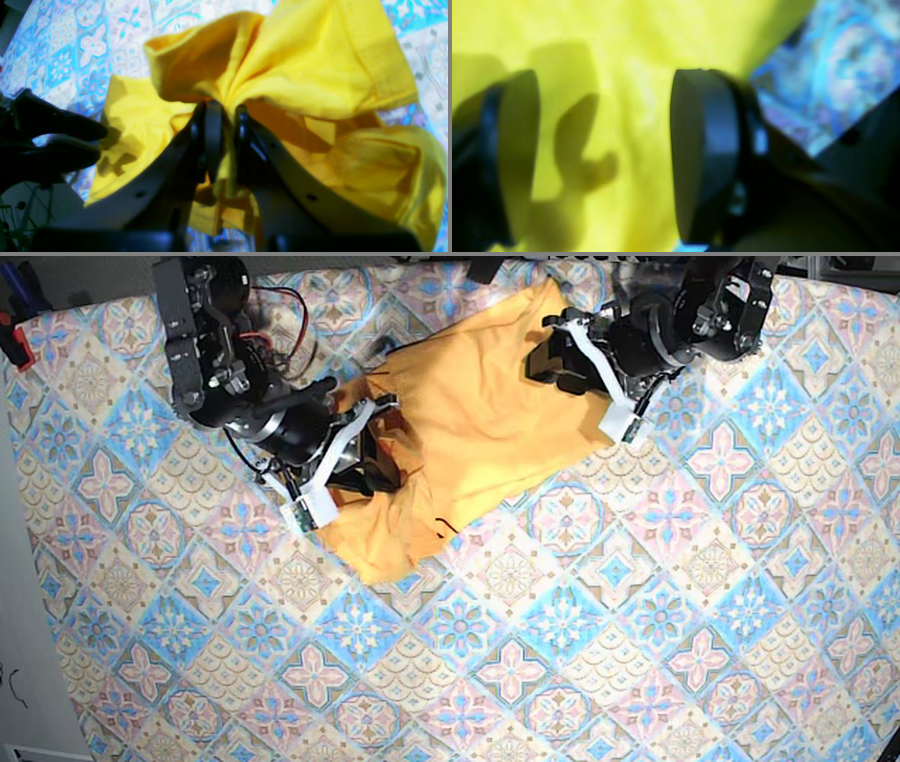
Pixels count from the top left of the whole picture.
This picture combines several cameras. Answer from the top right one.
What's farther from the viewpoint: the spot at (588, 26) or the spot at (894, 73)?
The spot at (894, 73)

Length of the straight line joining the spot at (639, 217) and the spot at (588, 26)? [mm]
85 mm

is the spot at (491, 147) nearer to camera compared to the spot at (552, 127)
Yes

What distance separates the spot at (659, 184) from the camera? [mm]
185 mm

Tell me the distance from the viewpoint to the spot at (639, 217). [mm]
181 mm

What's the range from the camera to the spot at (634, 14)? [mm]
187 mm

